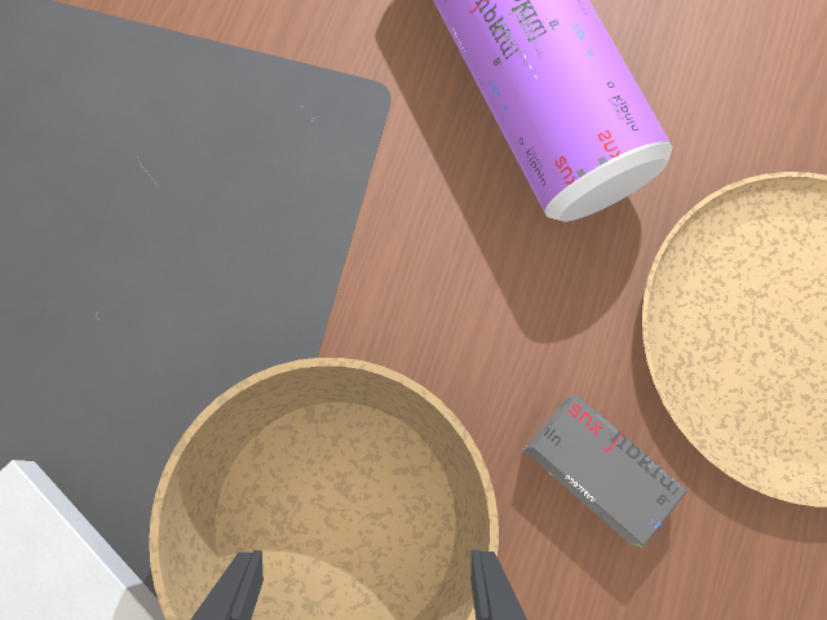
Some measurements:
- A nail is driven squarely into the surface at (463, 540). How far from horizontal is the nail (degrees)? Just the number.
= 16
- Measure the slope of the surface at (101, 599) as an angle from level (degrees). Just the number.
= 0
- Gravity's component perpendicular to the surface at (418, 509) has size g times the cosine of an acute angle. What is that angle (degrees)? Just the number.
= 0
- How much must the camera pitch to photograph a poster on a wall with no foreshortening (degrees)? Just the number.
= 77
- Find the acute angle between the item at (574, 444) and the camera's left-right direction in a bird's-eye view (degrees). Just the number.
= 42
